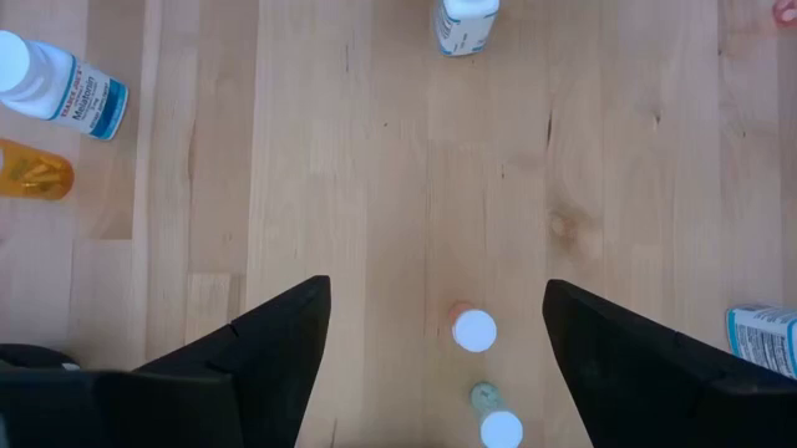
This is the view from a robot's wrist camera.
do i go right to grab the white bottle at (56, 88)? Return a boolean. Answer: false
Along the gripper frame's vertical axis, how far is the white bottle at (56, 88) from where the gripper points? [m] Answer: up 0.052m
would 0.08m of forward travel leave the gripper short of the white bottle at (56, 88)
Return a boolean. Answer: true
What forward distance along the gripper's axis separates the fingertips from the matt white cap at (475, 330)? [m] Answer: about 0.120m
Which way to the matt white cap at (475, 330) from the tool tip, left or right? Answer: right
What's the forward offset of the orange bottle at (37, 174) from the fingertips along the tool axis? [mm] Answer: about 191mm
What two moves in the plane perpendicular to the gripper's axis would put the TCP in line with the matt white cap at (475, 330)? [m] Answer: right 0.035m, then down 0.092m
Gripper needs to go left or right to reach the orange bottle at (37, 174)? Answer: left
